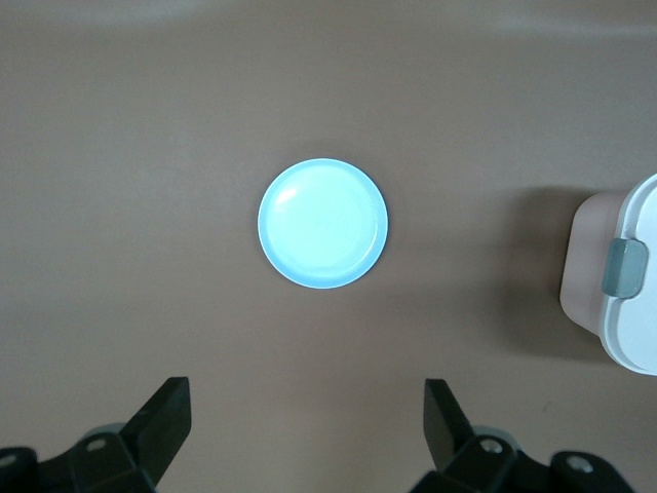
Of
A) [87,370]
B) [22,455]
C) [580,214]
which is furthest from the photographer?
[87,370]

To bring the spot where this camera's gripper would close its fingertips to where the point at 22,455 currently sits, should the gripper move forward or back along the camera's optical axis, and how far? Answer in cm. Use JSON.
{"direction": "back", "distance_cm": 6.6}

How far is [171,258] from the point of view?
0.594m

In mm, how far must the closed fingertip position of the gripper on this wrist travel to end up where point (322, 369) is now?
464

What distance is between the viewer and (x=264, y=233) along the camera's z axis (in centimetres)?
57.6

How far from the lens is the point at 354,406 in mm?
619

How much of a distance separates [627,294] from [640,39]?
38.1 centimetres

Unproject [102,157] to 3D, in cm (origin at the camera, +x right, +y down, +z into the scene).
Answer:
(-33.6, -13.7, 57.8)

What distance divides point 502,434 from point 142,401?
56.9cm

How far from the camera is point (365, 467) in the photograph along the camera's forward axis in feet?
2.067

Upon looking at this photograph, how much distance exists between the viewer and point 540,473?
0.101 meters

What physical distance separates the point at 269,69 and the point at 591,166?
48.9 cm

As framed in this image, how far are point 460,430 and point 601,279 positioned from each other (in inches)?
18.55

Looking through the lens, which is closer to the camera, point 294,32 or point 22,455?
point 22,455

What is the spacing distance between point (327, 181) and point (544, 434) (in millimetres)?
522

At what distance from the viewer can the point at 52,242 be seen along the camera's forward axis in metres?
0.592

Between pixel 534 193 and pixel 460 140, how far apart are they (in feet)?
0.445

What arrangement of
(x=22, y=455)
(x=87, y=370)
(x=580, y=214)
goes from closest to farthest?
(x=22, y=455)
(x=580, y=214)
(x=87, y=370)

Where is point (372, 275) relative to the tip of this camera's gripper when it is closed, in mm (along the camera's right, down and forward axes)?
(71, -25, 432)

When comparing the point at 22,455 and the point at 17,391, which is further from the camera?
the point at 17,391

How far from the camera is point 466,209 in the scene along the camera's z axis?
58.5 cm

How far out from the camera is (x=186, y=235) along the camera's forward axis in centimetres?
59.1

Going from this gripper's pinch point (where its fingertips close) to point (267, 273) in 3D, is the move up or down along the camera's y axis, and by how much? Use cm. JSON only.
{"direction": "up", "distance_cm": 2.8}

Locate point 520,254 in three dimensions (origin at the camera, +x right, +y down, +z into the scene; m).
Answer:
(0.283, 0.005, 0.592)

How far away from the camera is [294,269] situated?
1.928ft

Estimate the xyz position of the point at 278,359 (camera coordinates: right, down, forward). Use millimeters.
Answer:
(-82, 168, 611)

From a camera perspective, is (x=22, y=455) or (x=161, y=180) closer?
(x=22, y=455)
